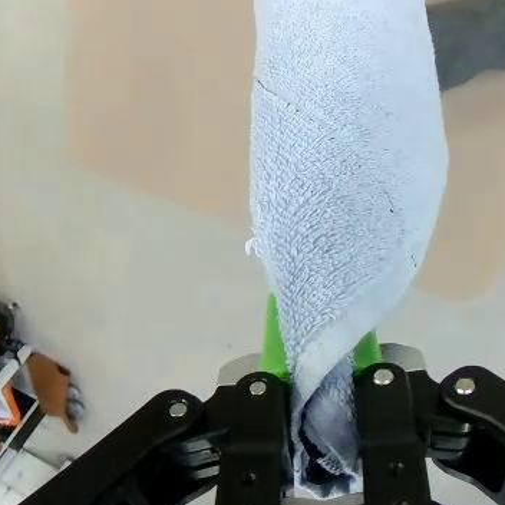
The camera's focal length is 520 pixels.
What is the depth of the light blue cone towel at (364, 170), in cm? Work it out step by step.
Physical size ≈ 5.6 cm
Opposite edges: (250, 169), (445, 172)
Size in pixels = √((445 - 250)² + (172 - 169)²) = 195 px
Distance from the camera = focal length × physical size / size in pixels = 520 × 5.6 / 195 = 14.9 cm
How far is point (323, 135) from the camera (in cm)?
13.7
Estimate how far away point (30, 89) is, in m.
1.722
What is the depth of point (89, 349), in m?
2.319
